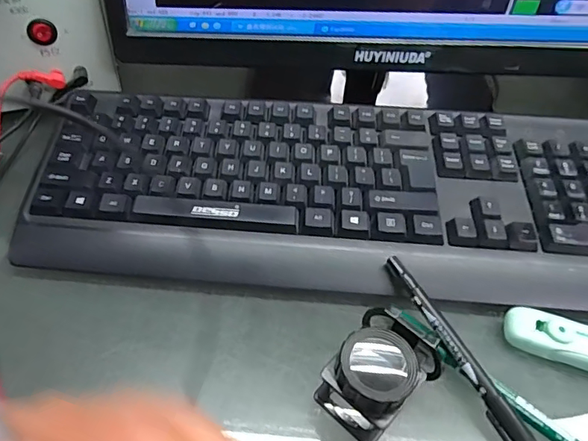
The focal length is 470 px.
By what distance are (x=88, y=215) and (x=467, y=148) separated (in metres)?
0.28

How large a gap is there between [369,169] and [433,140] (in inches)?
2.34

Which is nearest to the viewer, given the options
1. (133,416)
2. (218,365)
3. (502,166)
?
(133,416)

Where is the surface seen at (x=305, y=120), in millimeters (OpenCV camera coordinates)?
(7, -79, 377)

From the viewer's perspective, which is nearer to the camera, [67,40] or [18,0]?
[18,0]

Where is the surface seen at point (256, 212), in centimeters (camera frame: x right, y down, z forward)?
(-2.7, -0.6, 32.5)

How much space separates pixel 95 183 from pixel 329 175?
16.8cm

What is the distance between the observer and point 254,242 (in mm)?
318

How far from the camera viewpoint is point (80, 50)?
39.0 centimetres

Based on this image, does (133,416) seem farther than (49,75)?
No

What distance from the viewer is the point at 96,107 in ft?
1.23

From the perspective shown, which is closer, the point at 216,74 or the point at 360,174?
the point at 360,174

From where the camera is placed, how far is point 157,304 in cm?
30.5

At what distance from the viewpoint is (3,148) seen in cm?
37.2

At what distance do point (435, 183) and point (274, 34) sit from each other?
0.17 m

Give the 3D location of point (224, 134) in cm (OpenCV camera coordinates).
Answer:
(-5.5, -6.6, 36.0)

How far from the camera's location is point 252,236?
31.9 cm

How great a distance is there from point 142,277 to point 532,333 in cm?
24.8

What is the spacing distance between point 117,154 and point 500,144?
28.9 cm

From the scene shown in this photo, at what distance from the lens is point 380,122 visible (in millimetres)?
380

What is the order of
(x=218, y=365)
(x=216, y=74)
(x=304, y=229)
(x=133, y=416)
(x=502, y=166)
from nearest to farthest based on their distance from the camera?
1. (x=133, y=416)
2. (x=218, y=365)
3. (x=304, y=229)
4. (x=502, y=166)
5. (x=216, y=74)

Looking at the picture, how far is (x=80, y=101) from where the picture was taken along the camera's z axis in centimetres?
36.4

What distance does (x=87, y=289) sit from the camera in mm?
305
